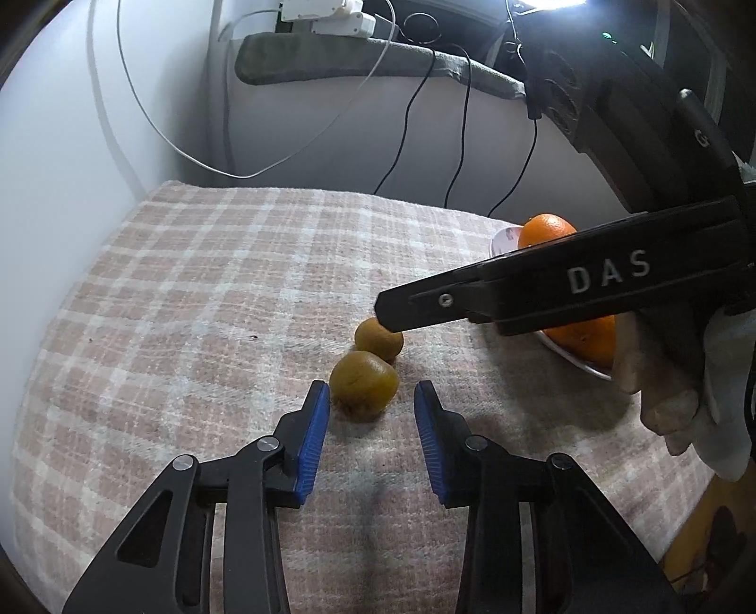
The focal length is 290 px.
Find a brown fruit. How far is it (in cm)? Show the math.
Location: (363, 382)
Endpoints: (334, 366), (388, 403)
Size in pixels = √((388 - 334)² + (403 - 366)²) = 65 px
Physical size ≈ 3.2 cm
Depth = focal length × physical size / size in pixels = 290 × 3.2 / 65 = 14.3 cm
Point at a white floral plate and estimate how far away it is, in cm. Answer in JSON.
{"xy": [505, 239], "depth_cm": 23.8}
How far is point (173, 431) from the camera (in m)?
0.112
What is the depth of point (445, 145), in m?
0.383
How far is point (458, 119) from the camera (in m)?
0.350
